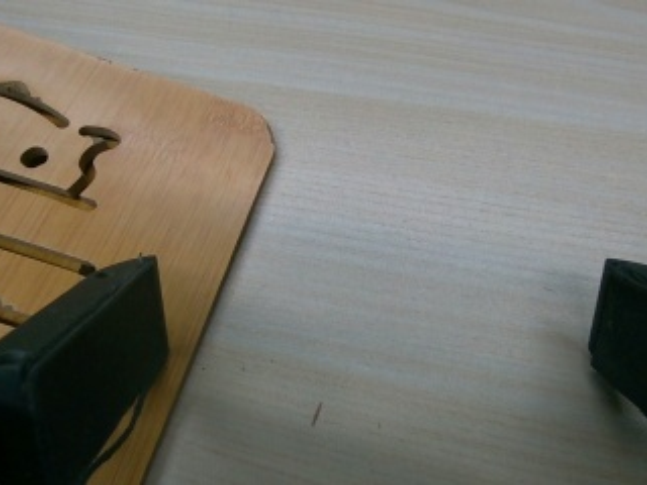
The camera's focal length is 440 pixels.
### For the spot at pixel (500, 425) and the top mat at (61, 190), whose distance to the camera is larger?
Probably the top mat at (61, 190).

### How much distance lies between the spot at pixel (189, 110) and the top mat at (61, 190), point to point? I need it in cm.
About 4.0 centimeters, straight-line.

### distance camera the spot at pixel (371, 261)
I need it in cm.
Roughly 11.1 centimeters from the viewpoint.

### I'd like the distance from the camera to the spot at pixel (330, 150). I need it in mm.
127 millimeters.

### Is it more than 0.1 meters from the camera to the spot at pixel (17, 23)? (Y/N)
Y

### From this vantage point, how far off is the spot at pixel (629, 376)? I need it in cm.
Estimated at 7.4 centimeters.

